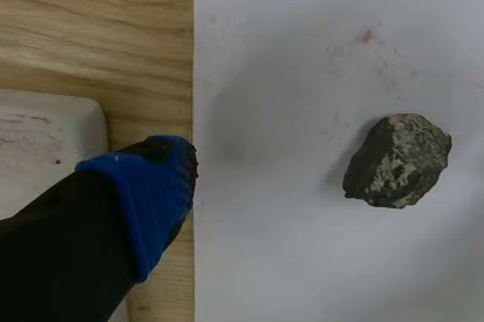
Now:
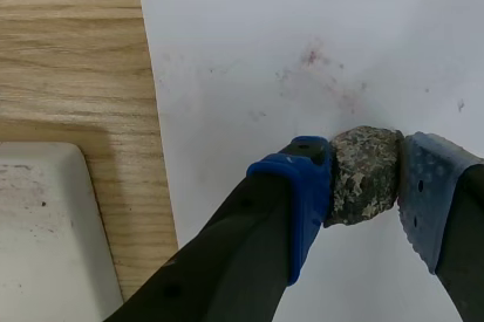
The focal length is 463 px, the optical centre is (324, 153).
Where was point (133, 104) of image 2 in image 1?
[165, 66]
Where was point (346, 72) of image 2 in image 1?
[399, 57]
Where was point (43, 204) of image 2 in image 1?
[57, 162]
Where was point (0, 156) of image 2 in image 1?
[15, 105]
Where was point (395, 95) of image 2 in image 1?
[445, 87]
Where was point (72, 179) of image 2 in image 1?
[91, 139]
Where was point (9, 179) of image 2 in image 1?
[23, 131]
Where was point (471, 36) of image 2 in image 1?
out of view
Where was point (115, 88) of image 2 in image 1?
[149, 46]
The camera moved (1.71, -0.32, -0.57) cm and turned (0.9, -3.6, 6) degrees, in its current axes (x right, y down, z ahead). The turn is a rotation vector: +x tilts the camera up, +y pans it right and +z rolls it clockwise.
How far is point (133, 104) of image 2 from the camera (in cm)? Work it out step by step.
Same point in image 1: (165, 66)
Lens distortion: small
Without the rotation = (165, 66) rotated by (-0.9, 3.6, -6) degrees = (190, 90)
Shift in x = 190 − 133 = 57 px
Pixels from centre = 190 − 324 = -134 px
Depth = (focal length × move right − pixels from centre × move ahead) ÷ shift = (463 × 1.71 − (-134) × (-0.57)) ÷ 57 = (791.73 − 76.38) ÷ 57 = 715.35 ÷ 57 = 12.6 cm
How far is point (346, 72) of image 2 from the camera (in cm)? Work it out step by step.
Same point in image 1: (399, 57)
Lens distortion: small
Without the rotation = (399, 57) rotated by (-0.9, 3.6, -6) degrees = (419, 55)
Shift in x = 419 − 346 = 73 px
Pixels from centre = 419 − 324 = 95 px
Depth = (focal length × move right − pixels from centre × move ahead) ÷ shift = (463 × 1.71 − 95 × (-0.57)) ÷ 73 = (791.73 − (-54.15)) ÷ 73 = 845.88 ÷ 73 = 11.6 cm
